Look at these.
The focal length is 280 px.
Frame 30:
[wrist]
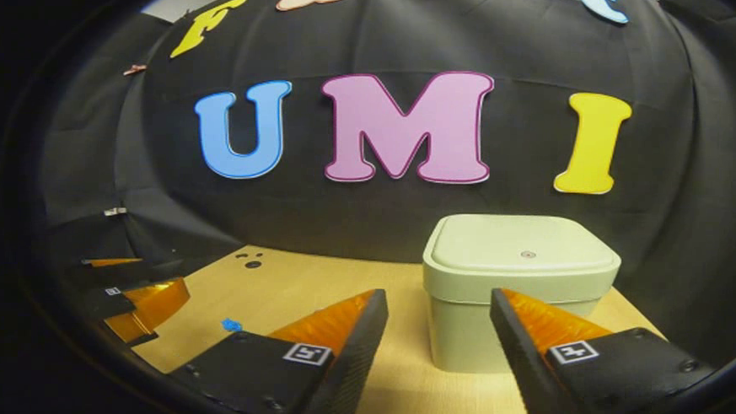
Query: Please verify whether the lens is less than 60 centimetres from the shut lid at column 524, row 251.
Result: Yes.
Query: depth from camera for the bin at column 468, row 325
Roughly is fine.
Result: 25 centimetres.
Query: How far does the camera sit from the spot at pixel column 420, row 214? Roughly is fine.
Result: 65 centimetres.
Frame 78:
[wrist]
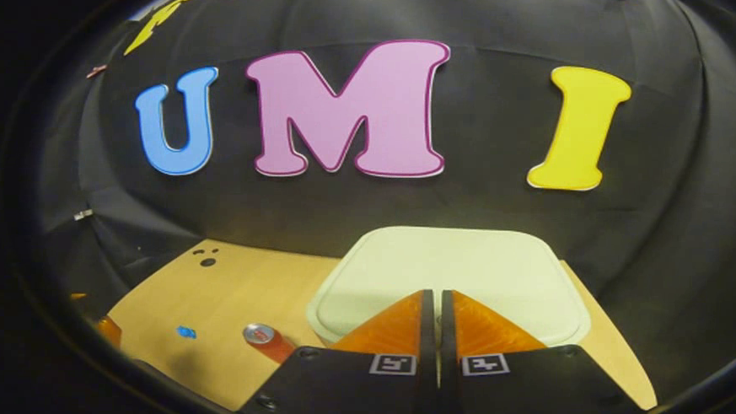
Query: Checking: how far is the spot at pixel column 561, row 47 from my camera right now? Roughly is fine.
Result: 27 centimetres.
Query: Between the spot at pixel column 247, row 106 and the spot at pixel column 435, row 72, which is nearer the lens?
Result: The spot at pixel column 435, row 72.
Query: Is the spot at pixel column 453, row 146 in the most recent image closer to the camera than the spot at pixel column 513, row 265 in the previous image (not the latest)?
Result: No.
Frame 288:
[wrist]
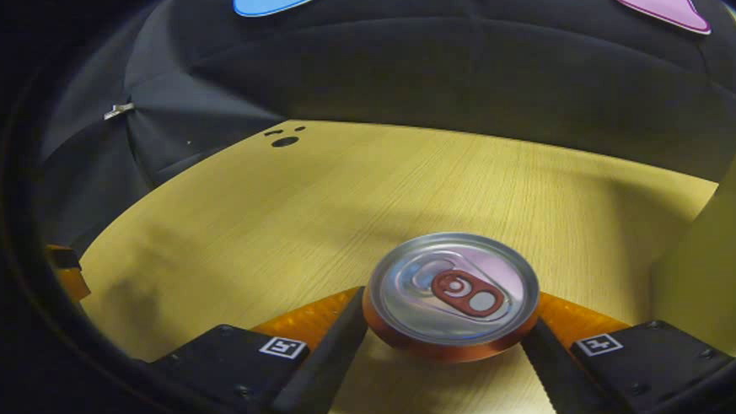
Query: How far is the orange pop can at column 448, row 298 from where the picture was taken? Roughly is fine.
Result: 9 centimetres.
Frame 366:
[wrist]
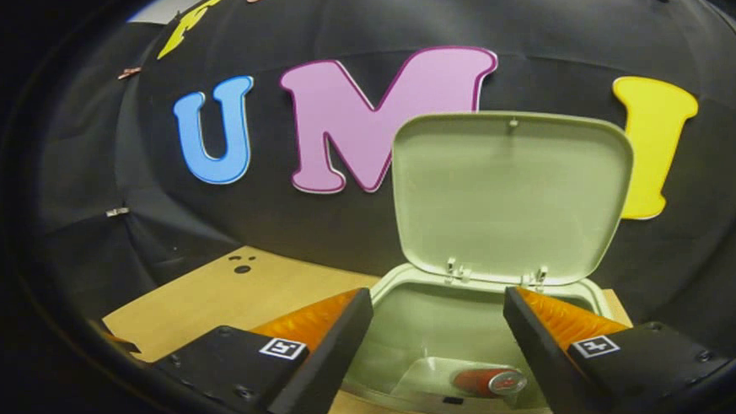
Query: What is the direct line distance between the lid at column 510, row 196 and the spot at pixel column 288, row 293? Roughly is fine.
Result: 65 centimetres.
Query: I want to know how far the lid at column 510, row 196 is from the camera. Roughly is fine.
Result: 19 centimetres.
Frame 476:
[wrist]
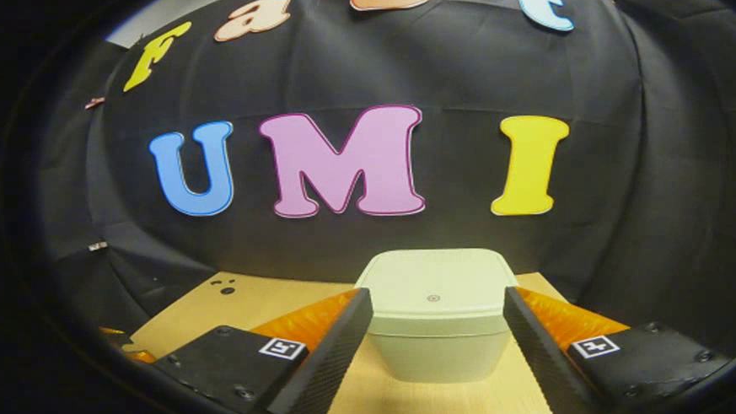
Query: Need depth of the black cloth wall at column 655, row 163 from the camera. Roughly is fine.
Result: 39 centimetres.
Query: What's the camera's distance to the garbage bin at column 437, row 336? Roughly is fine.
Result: 28 centimetres.
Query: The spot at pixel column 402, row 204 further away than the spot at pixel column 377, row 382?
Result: Yes.
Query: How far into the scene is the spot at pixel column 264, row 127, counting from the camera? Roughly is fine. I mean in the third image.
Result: 69 centimetres.
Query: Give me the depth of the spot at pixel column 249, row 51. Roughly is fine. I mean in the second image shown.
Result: 39 centimetres.
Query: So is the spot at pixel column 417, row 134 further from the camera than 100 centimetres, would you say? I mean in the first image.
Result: No.
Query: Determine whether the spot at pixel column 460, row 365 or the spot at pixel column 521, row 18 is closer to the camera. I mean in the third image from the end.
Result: The spot at pixel column 460, row 365.
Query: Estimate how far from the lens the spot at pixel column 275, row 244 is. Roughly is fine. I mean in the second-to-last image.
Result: 76 centimetres.
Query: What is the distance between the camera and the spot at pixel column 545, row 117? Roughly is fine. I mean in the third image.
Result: 34 centimetres.
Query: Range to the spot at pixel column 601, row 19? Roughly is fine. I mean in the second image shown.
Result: 21 centimetres.
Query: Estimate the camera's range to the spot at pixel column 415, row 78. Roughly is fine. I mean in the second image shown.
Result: 37 centimetres.
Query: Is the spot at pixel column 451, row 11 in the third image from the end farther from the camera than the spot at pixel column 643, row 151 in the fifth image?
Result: No.
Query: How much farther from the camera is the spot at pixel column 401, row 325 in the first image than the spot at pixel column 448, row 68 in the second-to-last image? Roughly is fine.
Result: 21 centimetres.
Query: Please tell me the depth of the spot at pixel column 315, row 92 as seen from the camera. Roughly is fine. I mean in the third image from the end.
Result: 52 centimetres.
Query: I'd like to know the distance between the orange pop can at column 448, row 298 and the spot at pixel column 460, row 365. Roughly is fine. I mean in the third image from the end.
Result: 10 centimetres.
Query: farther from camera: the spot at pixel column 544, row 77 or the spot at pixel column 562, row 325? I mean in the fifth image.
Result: The spot at pixel column 544, row 77.
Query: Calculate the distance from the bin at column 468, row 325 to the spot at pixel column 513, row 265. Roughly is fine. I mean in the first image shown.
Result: 10 centimetres.
